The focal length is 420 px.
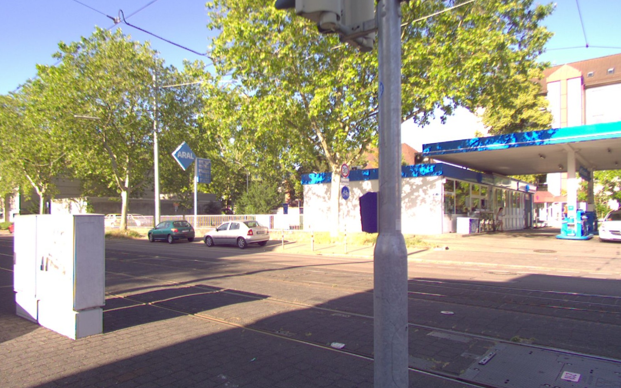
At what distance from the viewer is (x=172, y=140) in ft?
102

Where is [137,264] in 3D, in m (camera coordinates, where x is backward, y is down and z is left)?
(-12.15, 2.06, 5.23)

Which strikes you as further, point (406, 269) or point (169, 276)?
point (406, 269)

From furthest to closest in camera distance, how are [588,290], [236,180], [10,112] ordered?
[236,180]
[10,112]
[588,290]

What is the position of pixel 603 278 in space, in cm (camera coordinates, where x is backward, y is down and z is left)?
(-1015, 192, -678)

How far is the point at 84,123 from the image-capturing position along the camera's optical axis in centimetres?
2899

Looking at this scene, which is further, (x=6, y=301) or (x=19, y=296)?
(x=19, y=296)

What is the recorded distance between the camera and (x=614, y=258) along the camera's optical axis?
46.1 feet

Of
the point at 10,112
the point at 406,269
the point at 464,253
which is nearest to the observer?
the point at 406,269

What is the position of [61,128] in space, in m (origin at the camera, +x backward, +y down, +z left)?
(-26.87, -4.29, 16.65)

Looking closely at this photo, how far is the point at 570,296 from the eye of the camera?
23.7 feet

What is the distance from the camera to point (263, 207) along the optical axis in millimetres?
32079

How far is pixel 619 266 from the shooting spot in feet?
41.4

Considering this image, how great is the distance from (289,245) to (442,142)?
9.88 metres

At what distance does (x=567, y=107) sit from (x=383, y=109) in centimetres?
5928

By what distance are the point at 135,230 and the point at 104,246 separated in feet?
108

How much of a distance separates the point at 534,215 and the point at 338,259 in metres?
34.6

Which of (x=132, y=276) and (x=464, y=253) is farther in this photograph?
(x=464, y=253)

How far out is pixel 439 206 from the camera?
76.8 ft

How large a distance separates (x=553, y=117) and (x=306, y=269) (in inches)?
2061

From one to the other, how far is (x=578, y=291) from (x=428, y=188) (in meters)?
16.3

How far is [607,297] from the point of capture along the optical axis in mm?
7066

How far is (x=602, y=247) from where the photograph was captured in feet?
56.7
